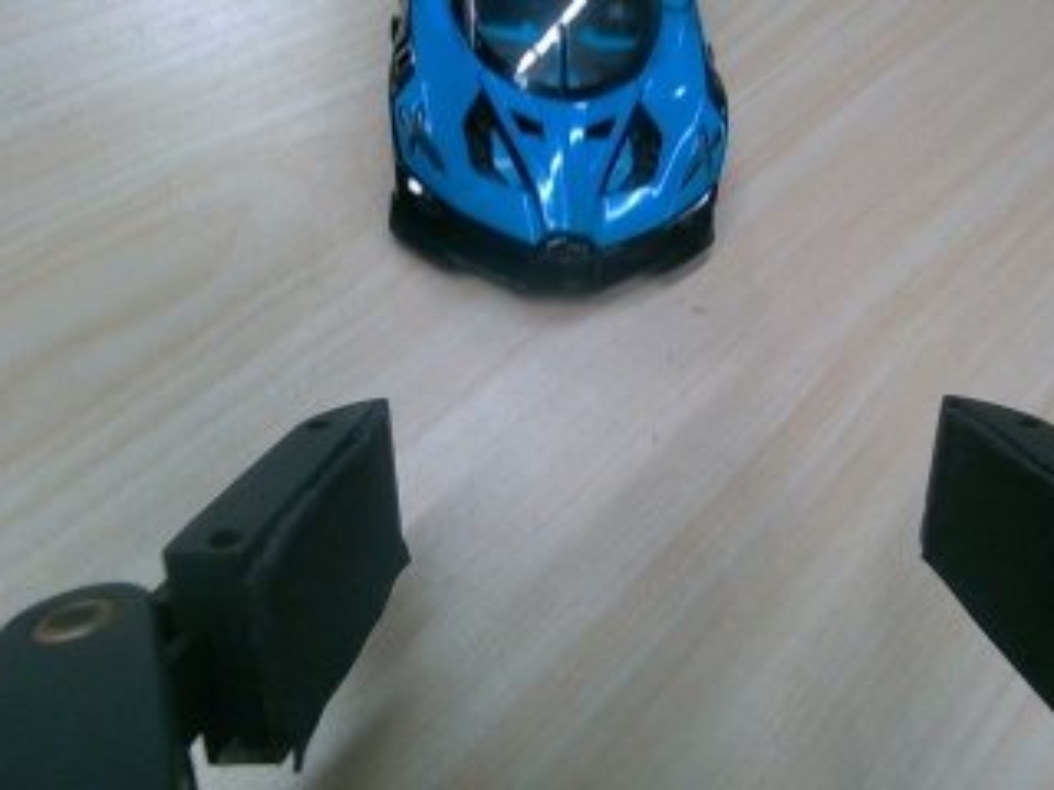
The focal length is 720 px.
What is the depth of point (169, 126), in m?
0.149
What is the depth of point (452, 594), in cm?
11.9
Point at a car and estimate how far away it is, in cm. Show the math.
Location: (561, 103)
Edge pixels: (393, 144), (726, 144)
Size in pixels = 726 − 393 = 333 px
Physical size ≈ 6.6 cm
Depth = focal length × physical size ÷ size in pixels = 720 × 6.6 ÷ 333 = 14.3 cm
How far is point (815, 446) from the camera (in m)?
0.143
